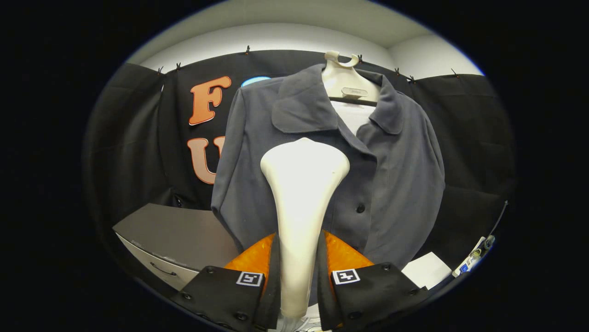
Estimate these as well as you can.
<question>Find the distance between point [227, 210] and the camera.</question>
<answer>Point [227, 210] sits 20.1 cm from the camera.</answer>
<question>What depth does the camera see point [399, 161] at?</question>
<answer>The camera depth at point [399, 161] is 24.5 cm.</answer>
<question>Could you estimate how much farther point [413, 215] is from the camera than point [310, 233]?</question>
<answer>The offset in depth of point [413, 215] relative to point [310, 233] is 12.9 cm.</answer>
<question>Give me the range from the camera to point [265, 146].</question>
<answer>Relative to the camera, point [265, 146] sits at a depth of 22.2 cm.</answer>
